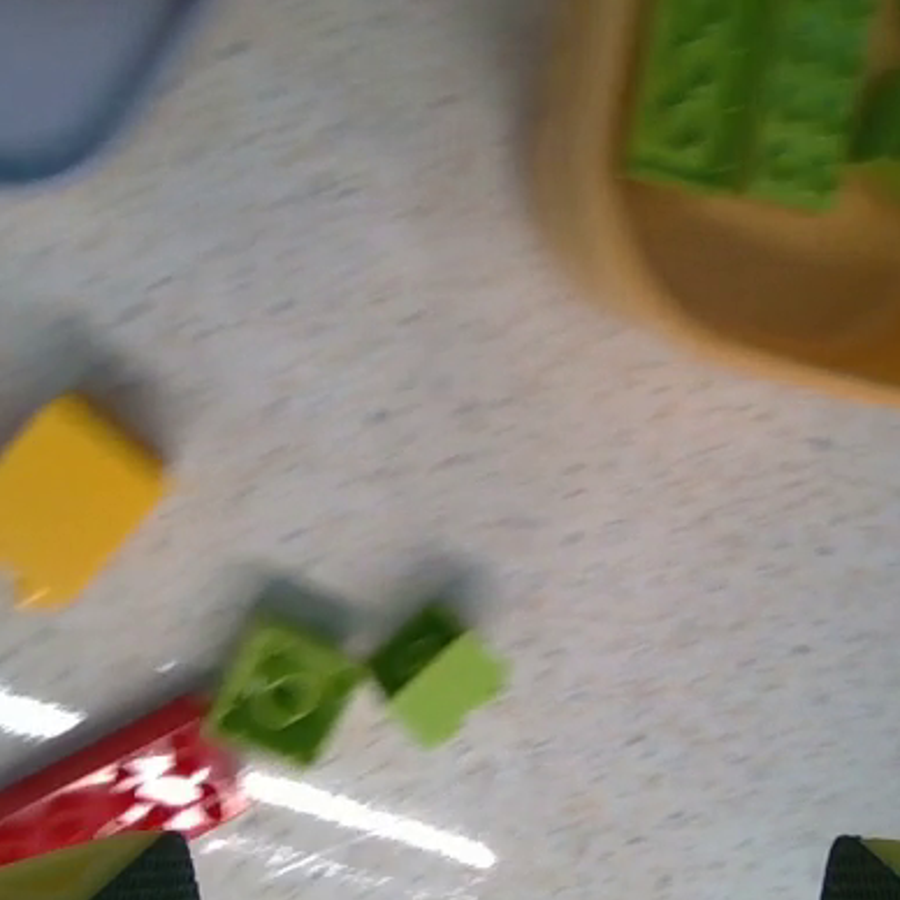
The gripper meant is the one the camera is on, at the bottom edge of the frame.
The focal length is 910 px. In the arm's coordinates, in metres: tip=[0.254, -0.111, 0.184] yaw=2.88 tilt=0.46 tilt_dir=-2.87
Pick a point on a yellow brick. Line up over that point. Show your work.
Yellow brick: at (56, 495)
Going straight down, the gripper lands at: (264, 537)
Offset right in the picture ≈ -0.049 m
Offset up in the picture ≈ 0.020 m
Picture right, in the arm's axes = (cos(yaw), sin(yaw)) = (cos(2.88), sin(2.88)) = (-0.966, 0.259)
Picture up, in the arm's axes = (-sin(yaw), cos(yaw)) = (-0.259, -0.966)
Move = offset right × picture right + offset up × picture up = -0.049 × (-0.966, 0.259) + 0.020 × (-0.259, -0.966) = (0.042, -0.032) m
Target = tip + move = (0.254, -0.111) + (0.042, -0.032) = (0.296, -0.143) m
Length of the move = √(0.042² + (-0.032)²) = 0.053 m
Already lined up (within 0.02 m)? 0.053 ≥ 0.02, so no
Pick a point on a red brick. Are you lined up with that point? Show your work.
Red brick: at (114, 785)
Going straight down, the gripper lands at: (264, 537)
Offset right in the picture ≈ -0.045 m
Offset up in the picture ≈ -0.058 m
Picture right, in the arm's axes = (cos(yaw), sin(yaw)) = (cos(2.88), sin(2.88)) = (-0.966, 0.259)
Picture up, in the arm's axes = (-sin(yaw), cos(yaw)) = (-0.259, -0.966)
Move = offset right × picture right + offset up × picture up = -0.045 × (-0.966, 0.259) + (-0.058) × (-0.259, -0.966) = (0.058, 0.044) m
Target = tip + move = (0.254, -0.111) + (0.058, 0.044) = (0.312, -0.067) m
Length of the move = √(0.058² + 0.044²) = 0.073 m
Lined up (within 0.02 m)? 0.073 ≥ 0.02, so no
